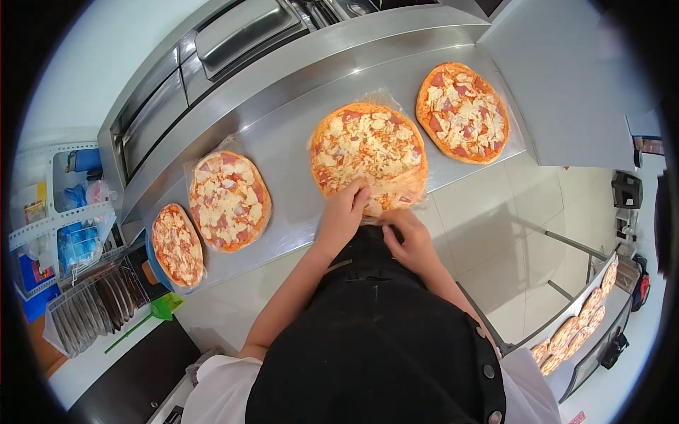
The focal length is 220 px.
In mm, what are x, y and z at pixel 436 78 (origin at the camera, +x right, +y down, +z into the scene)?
(210, -323, 364)

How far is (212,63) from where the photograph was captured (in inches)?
13.63

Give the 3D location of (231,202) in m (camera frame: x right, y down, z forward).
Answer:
(-0.266, -0.052, 0.474)

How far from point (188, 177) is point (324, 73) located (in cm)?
44.2

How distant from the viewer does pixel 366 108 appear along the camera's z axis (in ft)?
1.304

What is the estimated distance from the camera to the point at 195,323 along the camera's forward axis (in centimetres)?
171.5

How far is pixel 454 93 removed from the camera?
37.5 centimetres

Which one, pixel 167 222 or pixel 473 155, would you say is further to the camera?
pixel 167 222

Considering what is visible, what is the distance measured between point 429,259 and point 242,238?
0.410 m

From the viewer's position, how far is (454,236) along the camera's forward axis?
1263 millimetres

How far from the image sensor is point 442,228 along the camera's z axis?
125.9cm

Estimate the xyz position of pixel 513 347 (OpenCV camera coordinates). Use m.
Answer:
(0.764, 0.549, 0.615)

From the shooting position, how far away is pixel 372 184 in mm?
427

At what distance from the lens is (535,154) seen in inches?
42.00

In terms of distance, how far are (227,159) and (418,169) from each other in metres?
0.420

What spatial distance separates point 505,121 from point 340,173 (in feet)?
1.449

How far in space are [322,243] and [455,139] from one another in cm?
35.9

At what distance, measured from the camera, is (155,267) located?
2.966ft

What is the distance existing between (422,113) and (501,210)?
1.231 meters
